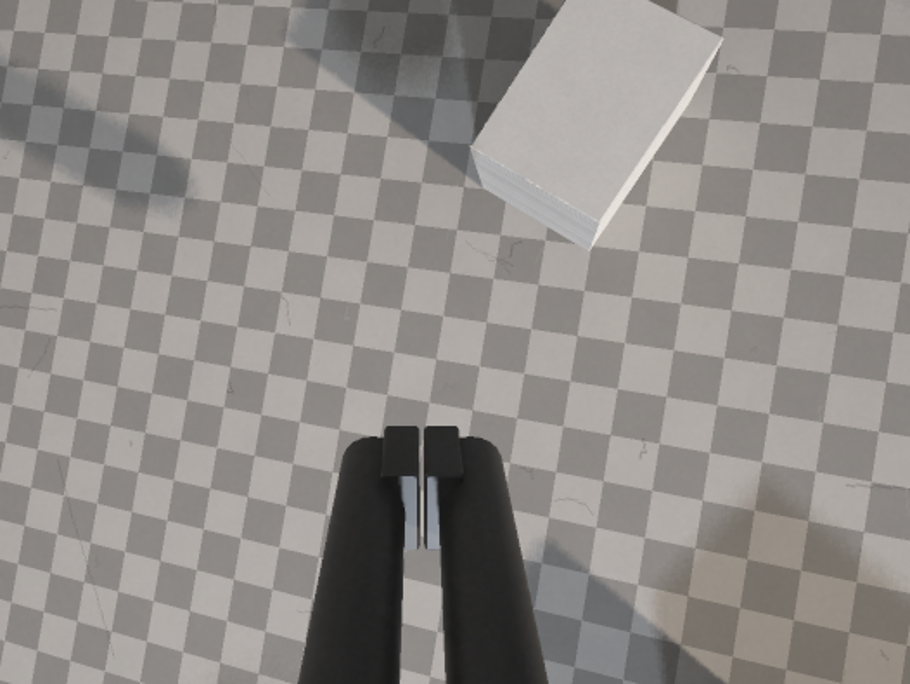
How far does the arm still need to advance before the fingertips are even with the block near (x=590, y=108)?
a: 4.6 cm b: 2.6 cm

a

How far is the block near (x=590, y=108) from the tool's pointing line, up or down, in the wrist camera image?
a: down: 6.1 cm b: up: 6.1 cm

b

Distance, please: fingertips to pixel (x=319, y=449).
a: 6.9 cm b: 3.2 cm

a

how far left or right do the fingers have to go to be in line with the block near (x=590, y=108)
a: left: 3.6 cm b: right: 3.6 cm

b

